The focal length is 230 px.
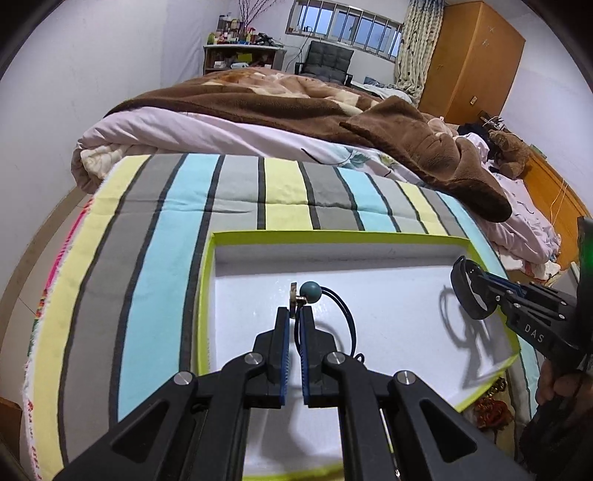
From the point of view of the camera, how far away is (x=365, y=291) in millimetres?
180

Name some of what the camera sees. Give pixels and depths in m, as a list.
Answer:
- teal bead (310,289): 0.132 m
- brown blanket (426,140): 0.497 m
- wristband (468,292): 0.156 m
- striped mat (156,240): 0.171 m

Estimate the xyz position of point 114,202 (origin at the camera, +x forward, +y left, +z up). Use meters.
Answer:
(0.186, 0.192, 0.057)

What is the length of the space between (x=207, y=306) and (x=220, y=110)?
524 mm

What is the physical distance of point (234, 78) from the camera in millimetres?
673

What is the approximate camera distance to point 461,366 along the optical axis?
5.80 inches

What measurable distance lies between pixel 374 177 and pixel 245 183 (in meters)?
0.194

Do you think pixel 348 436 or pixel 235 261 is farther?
pixel 235 261

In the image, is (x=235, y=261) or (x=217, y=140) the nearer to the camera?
(x=235, y=261)

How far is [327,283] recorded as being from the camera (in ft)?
0.585

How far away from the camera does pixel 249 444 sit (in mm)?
96

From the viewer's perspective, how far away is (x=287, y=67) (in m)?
1.765

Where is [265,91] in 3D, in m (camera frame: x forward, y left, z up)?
(0.594, 0.087, 0.526)

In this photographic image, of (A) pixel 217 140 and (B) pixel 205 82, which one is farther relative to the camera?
(B) pixel 205 82

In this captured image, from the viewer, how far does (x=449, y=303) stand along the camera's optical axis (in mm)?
189

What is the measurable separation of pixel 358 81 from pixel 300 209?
2547 mm

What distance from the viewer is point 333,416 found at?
11.6 centimetres

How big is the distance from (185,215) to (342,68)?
8.001 ft
